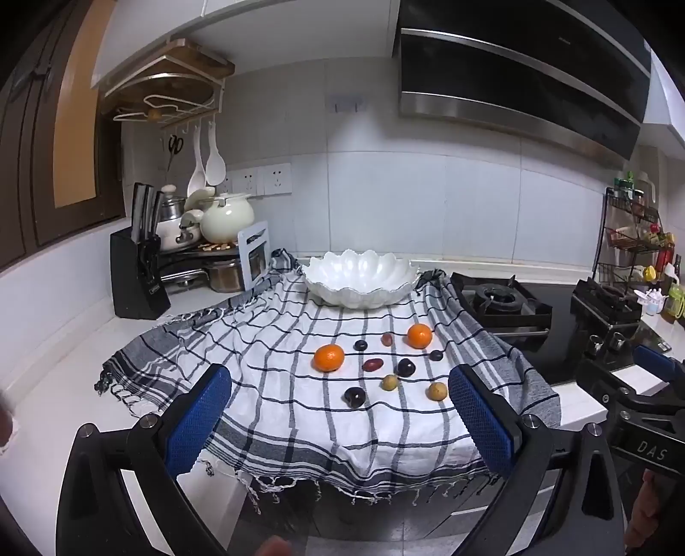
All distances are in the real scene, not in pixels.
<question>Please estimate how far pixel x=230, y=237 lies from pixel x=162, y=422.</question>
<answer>Somewhere around 64 cm.</answer>
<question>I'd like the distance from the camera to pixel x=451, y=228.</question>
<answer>71 cm, roughly.</answer>
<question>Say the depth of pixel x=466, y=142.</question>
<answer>Its depth is about 60 cm.</answer>
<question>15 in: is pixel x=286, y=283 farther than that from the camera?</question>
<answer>Yes.</answer>
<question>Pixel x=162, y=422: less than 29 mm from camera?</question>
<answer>No.</answer>
